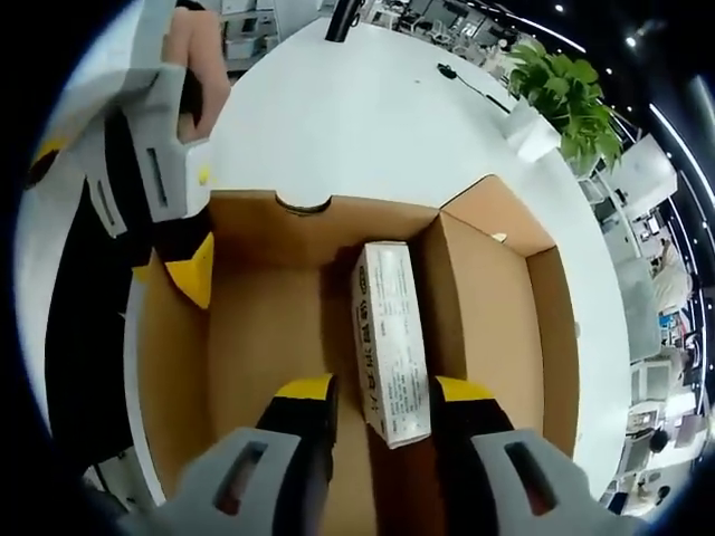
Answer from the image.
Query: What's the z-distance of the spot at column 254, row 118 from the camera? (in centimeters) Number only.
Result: 23.3
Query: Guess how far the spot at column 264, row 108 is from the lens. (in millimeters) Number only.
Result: 245
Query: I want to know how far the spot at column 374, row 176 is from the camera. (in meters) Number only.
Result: 0.254
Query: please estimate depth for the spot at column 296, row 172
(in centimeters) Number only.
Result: 22.2
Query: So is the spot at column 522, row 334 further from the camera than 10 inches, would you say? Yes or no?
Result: No.
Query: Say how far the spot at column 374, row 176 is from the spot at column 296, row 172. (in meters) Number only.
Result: 0.088
